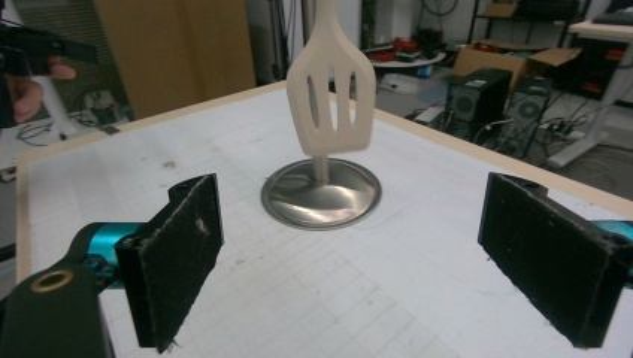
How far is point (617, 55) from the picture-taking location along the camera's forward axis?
2061mm

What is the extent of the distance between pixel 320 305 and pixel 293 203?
135 millimetres

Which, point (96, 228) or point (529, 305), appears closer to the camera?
point (96, 228)

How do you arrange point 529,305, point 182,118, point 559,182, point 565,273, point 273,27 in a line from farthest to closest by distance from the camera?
1. point 273,27
2. point 182,118
3. point 559,182
4. point 529,305
5. point 565,273

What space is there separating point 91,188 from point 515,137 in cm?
176.2

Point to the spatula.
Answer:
[332,105]

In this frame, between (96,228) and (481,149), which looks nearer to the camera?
(96,228)

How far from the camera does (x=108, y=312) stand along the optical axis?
271 millimetres

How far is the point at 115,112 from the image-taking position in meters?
2.100

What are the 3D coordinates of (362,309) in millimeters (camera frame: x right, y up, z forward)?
(37, -107, 263)

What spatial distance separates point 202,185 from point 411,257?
261mm

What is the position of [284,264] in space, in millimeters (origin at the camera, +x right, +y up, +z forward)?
(-30, -81, 306)

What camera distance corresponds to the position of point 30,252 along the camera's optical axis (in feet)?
1.106

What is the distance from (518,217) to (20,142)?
2555 mm

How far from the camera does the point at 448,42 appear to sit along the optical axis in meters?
3.295

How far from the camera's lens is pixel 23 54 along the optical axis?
300 millimetres

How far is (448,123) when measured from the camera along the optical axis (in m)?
1.726

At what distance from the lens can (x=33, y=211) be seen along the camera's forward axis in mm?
400
